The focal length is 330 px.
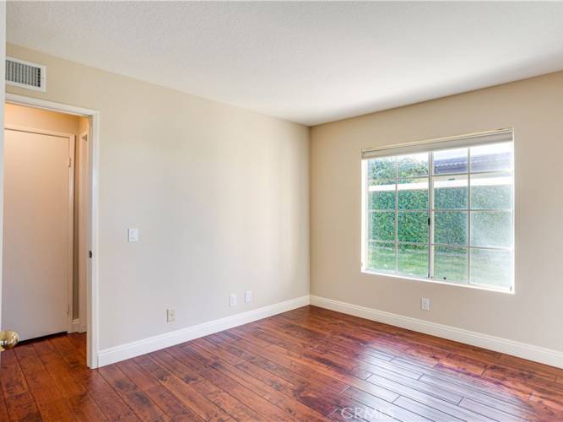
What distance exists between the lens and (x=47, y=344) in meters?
3.39

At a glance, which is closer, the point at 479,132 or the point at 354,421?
the point at 354,421

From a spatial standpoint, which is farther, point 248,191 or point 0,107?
point 248,191

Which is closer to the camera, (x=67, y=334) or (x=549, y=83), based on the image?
(x=549, y=83)

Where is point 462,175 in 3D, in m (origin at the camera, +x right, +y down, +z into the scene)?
(1.85, -0.36, 3.28)

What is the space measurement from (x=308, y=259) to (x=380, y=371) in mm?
2181

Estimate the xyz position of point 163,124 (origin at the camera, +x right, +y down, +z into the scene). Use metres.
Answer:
(-1.14, -0.84, 3.24)

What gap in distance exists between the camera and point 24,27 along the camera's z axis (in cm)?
223

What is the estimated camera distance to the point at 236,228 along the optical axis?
3.86 meters

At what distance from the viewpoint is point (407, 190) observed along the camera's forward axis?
3729 mm

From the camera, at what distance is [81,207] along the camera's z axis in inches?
145

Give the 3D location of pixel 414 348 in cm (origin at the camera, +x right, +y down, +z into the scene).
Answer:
(127, 131, 308)

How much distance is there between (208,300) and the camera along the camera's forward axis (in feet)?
11.8

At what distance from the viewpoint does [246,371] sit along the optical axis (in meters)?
2.71

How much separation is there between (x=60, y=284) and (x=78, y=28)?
2.70m

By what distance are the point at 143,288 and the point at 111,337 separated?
0.46m

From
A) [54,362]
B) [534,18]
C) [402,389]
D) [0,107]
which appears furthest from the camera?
[54,362]

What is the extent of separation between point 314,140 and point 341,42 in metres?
2.36

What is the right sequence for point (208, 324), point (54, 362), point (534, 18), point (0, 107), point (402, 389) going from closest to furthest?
1. point (0, 107)
2. point (534, 18)
3. point (402, 389)
4. point (54, 362)
5. point (208, 324)

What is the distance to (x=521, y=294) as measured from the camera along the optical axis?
2.85 metres

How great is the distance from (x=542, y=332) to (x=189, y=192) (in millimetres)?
3499

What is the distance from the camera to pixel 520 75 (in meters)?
2.75

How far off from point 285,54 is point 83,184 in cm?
242
